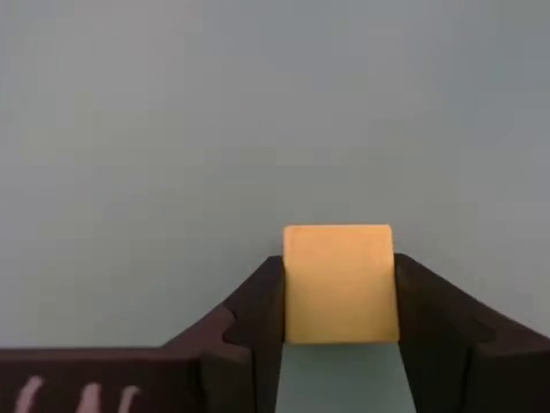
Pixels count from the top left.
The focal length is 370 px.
<question>Is the gap between the camera and the point at (105, 189) smaller than 80 mm? True or false?</question>
<answer>False</answer>
<question>Is the gap between the camera and the point at (534, 123) smaller than 190 mm? True or false?</question>
<answer>True</answer>
<question>Is the gap between the camera and the yellow block at (339, 283) smaller than 67 mm? True or false?</question>
<answer>False</answer>
<question>Is the gap between the camera and the point at (427, 186) smaller than 100 mm? True or false?</question>
<answer>False</answer>
